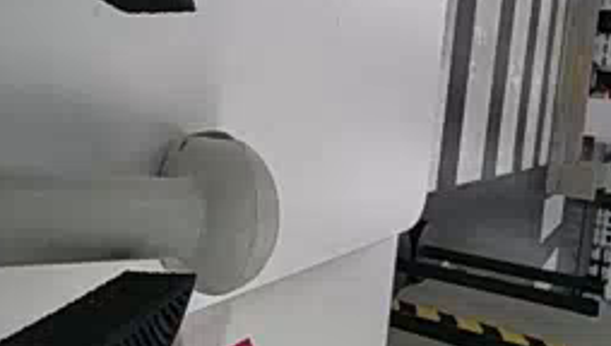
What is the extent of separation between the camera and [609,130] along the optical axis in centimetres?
762.9

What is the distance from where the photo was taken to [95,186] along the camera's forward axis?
0.219 metres

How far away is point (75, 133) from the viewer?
23.2 cm

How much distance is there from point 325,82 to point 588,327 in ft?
7.821

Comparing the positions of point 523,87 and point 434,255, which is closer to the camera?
point 434,255

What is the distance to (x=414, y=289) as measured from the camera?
100.17 inches

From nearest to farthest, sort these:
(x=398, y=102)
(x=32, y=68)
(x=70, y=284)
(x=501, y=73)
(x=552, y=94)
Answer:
(x=32, y=68), (x=70, y=284), (x=398, y=102), (x=501, y=73), (x=552, y=94)

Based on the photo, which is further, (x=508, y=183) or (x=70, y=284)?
(x=508, y=183)

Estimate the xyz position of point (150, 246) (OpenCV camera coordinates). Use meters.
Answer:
(-0.063, 0.030, 0.230)

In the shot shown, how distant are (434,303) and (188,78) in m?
2.310

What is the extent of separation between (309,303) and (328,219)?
11.4cm

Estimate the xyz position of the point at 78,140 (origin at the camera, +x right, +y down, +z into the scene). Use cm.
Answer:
(-9.4, -1.4, 23.4)

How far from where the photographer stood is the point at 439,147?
2.728m

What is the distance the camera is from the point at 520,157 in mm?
4508

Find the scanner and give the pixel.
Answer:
[234,212]

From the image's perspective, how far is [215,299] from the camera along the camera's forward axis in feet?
1.089

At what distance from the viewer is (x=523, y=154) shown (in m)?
4.563

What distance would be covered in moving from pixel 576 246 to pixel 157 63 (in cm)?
1170.4
